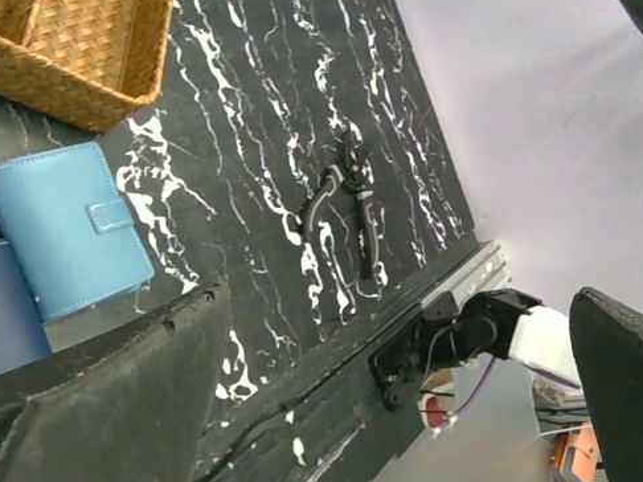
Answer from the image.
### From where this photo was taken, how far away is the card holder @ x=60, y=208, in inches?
Around 14.6 in

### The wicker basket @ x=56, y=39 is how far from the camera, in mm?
Around 422 mm

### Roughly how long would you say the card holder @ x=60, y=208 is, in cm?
Around 10.3 cm

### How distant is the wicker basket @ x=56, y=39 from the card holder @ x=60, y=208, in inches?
Around 5.6 in

